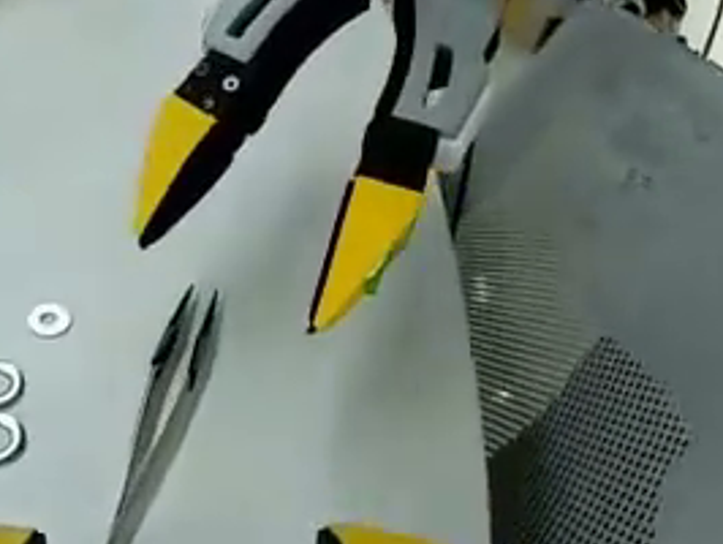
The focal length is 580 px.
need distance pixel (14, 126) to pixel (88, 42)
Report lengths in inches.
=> Straight line: 6.6 in.
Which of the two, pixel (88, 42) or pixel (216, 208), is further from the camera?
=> I'd go with pixel (88, 42).
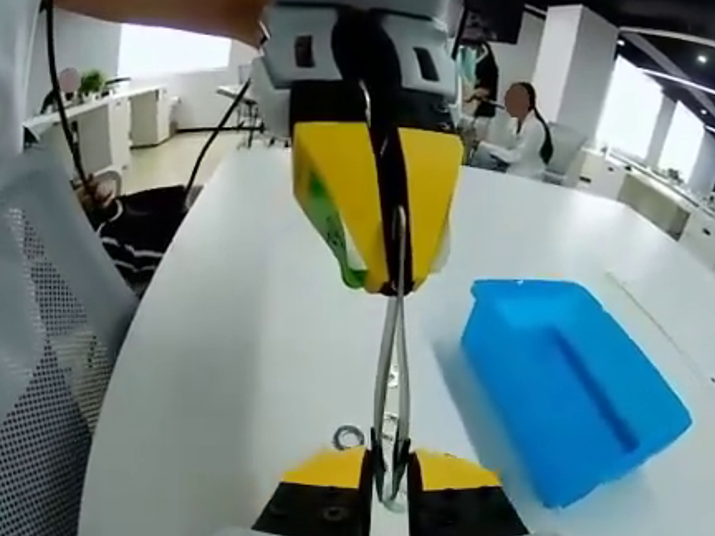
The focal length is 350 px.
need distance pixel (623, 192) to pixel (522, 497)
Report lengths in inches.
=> Straight line: 127.3 in.
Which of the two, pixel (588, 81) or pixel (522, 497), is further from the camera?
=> I'd go with pixel (588, 81).
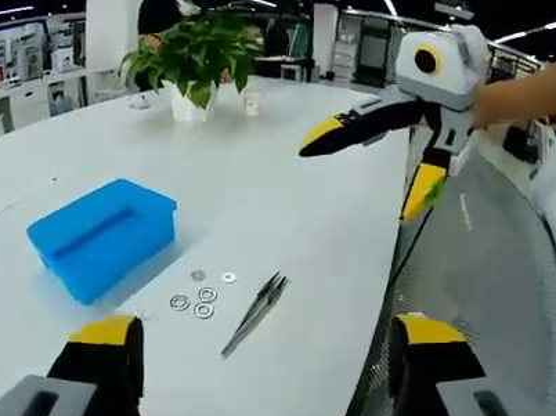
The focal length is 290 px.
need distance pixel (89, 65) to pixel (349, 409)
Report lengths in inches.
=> Straight line: 148.9 in.
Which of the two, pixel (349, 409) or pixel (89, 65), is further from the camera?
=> I'd go with pixel (89, 65).
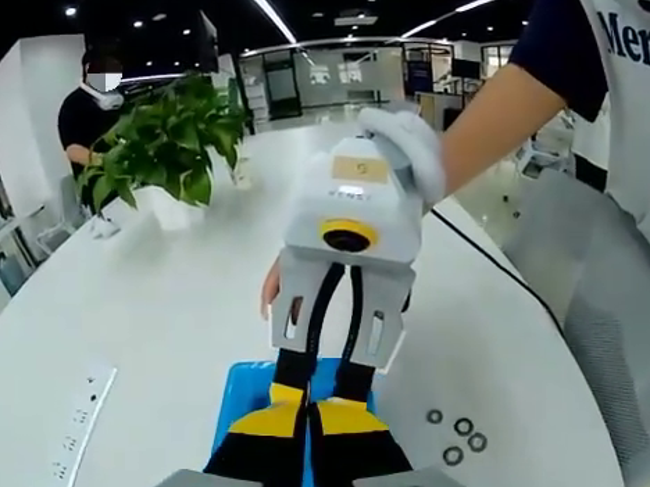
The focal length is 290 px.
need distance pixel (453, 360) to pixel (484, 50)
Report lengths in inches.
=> Straight line: 257.1 in.
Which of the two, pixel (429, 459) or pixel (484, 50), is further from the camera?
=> I'd go with pixel (484, 50).
